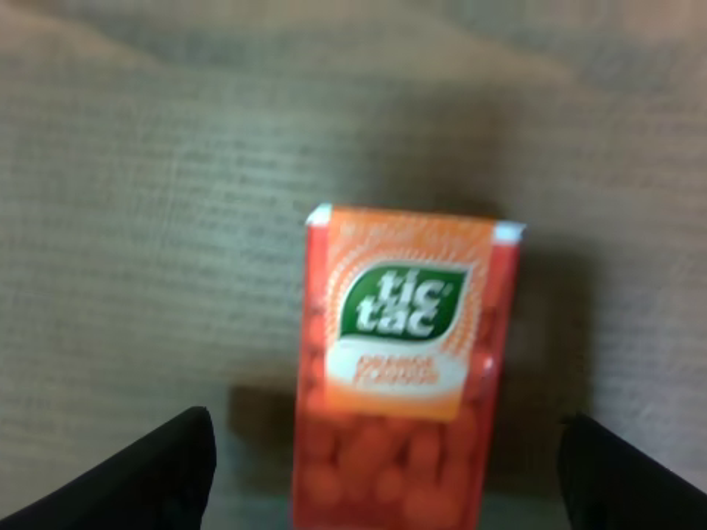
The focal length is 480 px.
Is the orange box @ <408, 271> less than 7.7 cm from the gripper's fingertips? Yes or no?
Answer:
yes
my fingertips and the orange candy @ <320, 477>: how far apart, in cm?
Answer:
The gap is 1.4 cm.
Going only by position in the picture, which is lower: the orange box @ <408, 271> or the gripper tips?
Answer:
The gripper tips are lower in the picture.
